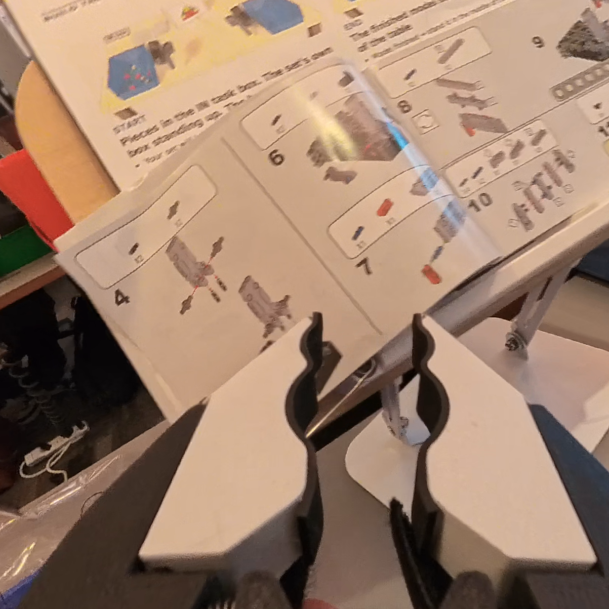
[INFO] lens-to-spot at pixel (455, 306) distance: 18 centimeters
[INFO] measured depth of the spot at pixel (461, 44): 24 centimeters
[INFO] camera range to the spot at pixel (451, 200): 19 centimeters
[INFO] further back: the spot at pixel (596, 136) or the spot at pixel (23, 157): the spot at pixel (23, 157)
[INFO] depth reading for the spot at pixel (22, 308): 151 centimeters
